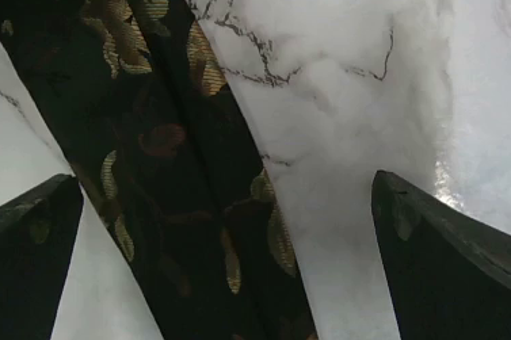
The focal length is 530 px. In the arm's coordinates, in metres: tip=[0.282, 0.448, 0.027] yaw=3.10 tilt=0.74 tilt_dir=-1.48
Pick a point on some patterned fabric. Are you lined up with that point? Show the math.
Patterned fabric: at (107, 45)
Spot straight below the gripper: (224, 183)
Offset right in the image ≈ -0.029 m
Offset up in the image ≈ 0.039 m
Image right, in the arm's axes = (cos(yaw), sin(yaw)) = (cos(3.10), sin(3.10)) = (-0.999, 0.042)
Image up, in the arm's axes = (-sin(yaw), cos(yaw)) = (-0.042, -0.999)
Move = offset right × image right + offset up × image up = -0.029 × (-0.999, 0.042) + 0.039 × (-0.042, -0.999) = (0.027, -0.040) m
New position = tip + move = (0.282, 0.448) + (0.027, -0.040) = (0.309, 0.408) m
Distance to move = √(0.027² + (-0.040)²) = 0.048 m
Lined up (within 0.02 m)? 0.048 ≥ 0.02, so no
